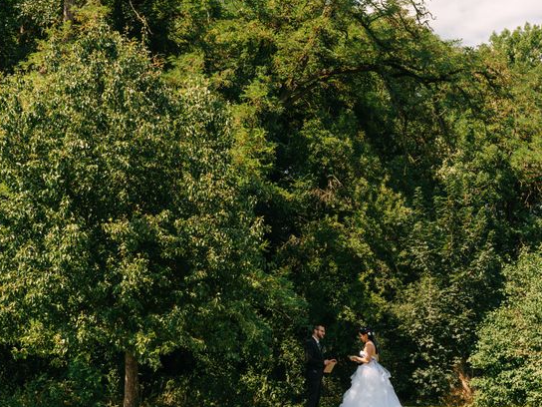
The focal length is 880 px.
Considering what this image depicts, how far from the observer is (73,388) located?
25.4 metres

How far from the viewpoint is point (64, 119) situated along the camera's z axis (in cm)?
1723

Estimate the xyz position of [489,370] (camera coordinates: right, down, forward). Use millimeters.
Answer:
(7087, 5409, 28511)

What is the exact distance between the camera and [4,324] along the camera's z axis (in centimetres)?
1714

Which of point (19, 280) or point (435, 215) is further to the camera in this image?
point (435, 215)

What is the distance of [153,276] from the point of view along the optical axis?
1655cm

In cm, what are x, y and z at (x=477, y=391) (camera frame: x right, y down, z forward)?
(677, 615, 2878)

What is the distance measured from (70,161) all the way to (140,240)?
79.7 inches

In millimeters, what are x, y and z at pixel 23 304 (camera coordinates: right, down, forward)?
(-4773, 1949, 16830)

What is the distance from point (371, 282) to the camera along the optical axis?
30946 mm

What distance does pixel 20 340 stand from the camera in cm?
1981

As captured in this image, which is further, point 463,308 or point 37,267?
point 463,308

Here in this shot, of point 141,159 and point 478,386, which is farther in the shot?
point 478,386

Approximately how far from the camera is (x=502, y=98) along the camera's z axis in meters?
32.9

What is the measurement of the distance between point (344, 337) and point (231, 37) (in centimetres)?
1102

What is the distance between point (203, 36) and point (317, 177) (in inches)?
248

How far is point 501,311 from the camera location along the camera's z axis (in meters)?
28.3

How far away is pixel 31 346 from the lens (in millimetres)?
20311

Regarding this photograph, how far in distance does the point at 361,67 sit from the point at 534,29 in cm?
2653

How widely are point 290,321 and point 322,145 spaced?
637 cm

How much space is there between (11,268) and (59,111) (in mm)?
3216
